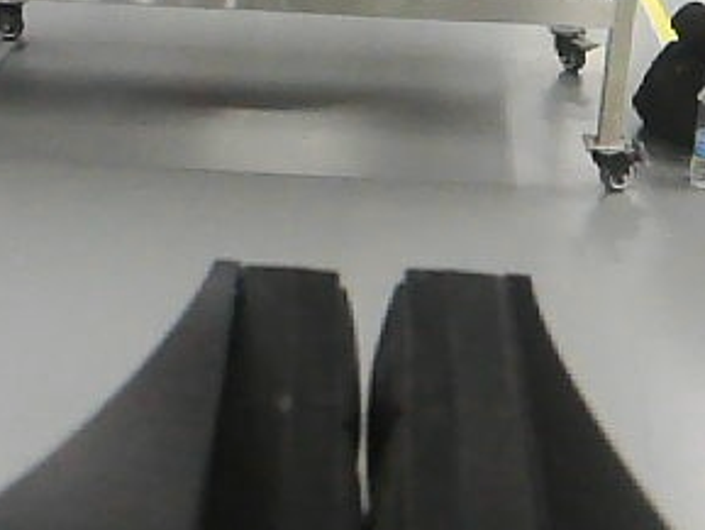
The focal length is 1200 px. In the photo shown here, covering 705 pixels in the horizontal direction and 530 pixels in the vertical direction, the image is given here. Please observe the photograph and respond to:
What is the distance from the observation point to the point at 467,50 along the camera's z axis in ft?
9.406

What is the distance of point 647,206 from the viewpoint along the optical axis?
220.9 cm

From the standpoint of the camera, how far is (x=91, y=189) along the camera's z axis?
2191 millimetres

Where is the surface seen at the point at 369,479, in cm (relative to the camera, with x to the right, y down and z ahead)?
(0.1, 1.5, 8.7)

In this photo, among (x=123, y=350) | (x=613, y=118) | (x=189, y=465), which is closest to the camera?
(x=189, y=465)

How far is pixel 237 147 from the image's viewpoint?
2.357 m

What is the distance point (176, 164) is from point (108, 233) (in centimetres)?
27.4

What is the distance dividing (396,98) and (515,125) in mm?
272

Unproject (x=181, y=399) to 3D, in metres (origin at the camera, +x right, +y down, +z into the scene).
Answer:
(-0.012, 0.010, 0.089)

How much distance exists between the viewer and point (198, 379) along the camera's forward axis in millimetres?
92

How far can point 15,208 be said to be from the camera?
6.944 ft

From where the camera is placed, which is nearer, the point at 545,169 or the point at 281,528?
the point at 281,528

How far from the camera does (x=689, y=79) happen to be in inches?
93.85

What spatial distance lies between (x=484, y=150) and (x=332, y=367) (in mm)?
2315

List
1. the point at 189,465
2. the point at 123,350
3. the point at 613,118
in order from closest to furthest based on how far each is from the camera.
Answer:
the point at 189,465
the point at 123,350
the point at 613,118

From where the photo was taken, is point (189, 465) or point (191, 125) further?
point (191, 125)

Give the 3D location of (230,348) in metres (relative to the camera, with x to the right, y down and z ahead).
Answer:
(-0.009, 0.006, 0.096)

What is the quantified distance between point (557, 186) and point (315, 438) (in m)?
2.216

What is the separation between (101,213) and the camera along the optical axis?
2.109 meters

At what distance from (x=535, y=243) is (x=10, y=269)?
2.841 feet

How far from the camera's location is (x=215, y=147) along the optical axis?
2354 mm

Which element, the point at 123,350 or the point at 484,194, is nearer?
the point at 123,350

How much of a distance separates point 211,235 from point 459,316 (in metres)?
1.978
